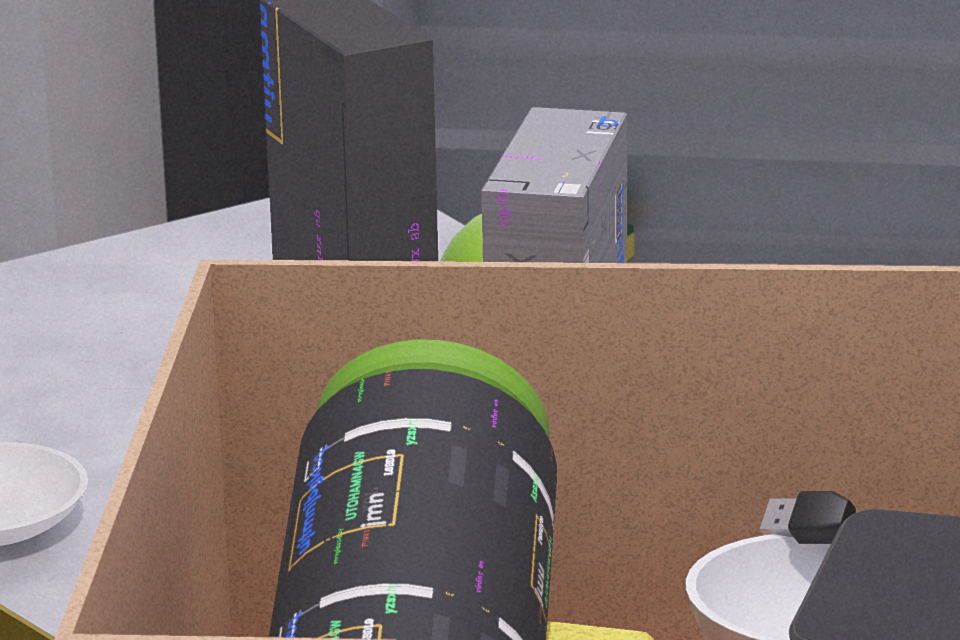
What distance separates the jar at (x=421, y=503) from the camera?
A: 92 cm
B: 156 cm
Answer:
A
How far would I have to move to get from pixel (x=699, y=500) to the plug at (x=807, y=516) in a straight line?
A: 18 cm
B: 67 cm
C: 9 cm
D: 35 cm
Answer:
C
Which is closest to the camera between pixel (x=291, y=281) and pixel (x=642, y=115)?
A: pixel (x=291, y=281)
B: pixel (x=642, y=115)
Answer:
A
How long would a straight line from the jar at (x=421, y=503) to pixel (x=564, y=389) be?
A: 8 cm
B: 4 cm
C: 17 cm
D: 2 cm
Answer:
C
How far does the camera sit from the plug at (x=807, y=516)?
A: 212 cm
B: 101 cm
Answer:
B
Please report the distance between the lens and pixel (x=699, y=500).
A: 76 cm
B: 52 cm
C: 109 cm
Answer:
C
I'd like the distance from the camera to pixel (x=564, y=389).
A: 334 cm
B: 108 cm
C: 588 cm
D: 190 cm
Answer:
B
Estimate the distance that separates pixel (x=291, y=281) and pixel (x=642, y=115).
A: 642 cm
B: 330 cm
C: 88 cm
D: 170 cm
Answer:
D
